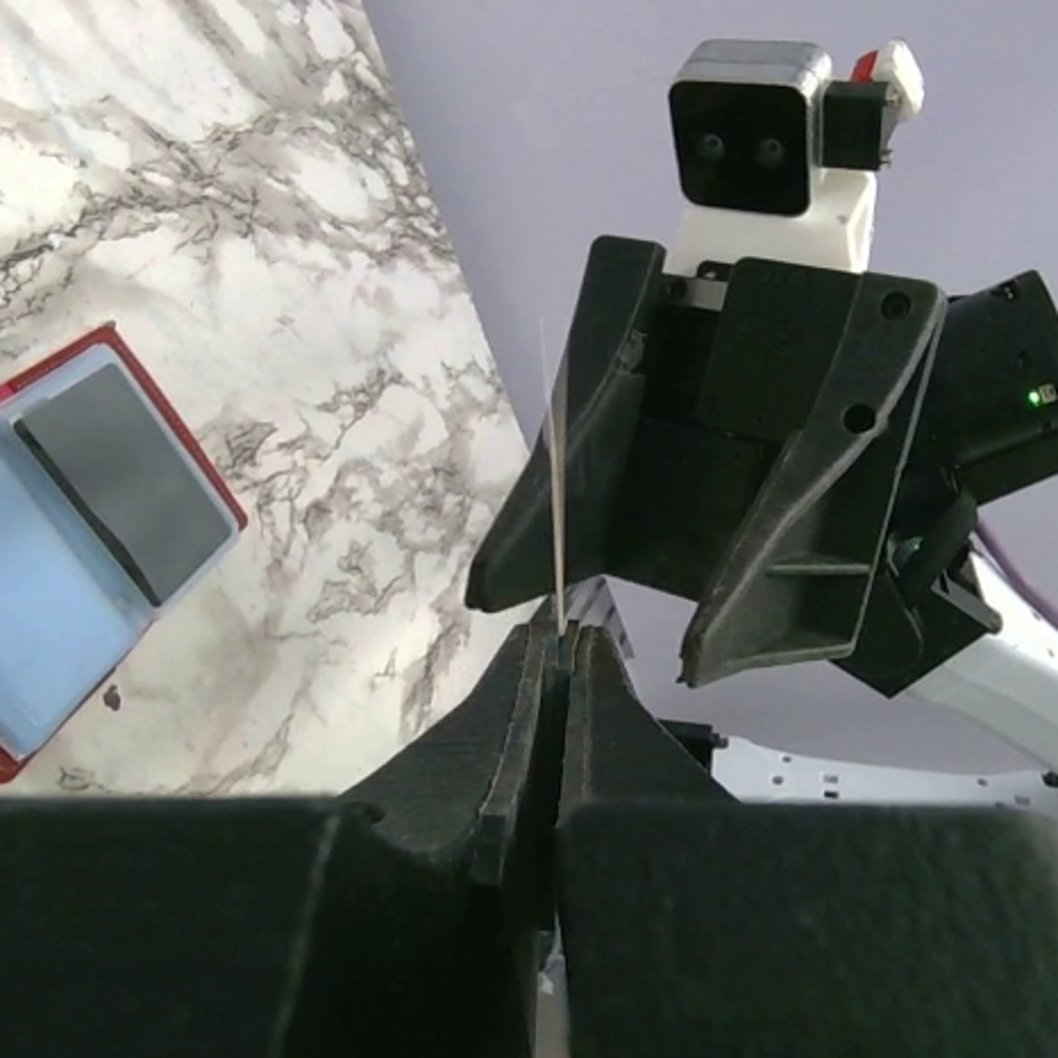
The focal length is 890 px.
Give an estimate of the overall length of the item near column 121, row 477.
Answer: 84 mm
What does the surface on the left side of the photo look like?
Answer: It is a white surface with a grey and brown marble pattern.
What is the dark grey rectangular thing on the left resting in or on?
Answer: It is in the red-edged, pale blue object on the left.
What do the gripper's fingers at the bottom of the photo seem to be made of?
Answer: They seem to be made of black plastic.
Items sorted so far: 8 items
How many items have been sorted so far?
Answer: 8 items
